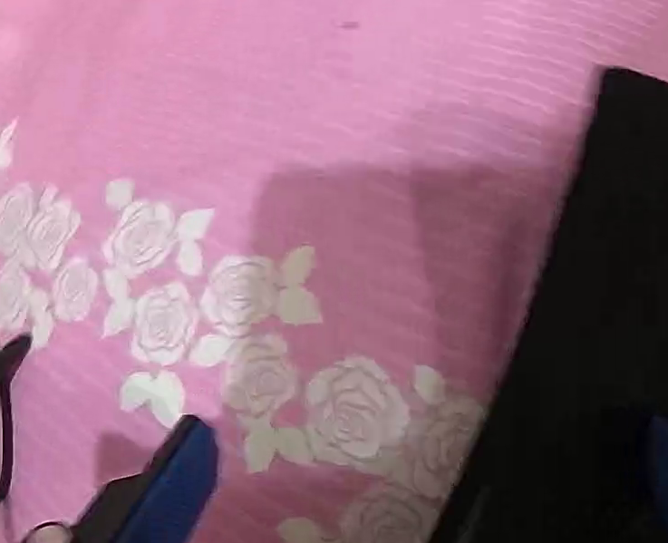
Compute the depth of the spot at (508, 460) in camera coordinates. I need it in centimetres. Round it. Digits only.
11
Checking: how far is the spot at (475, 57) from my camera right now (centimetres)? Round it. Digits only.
16
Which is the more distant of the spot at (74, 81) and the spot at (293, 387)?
spot at (74, 81)
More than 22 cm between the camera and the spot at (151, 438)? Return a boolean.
false
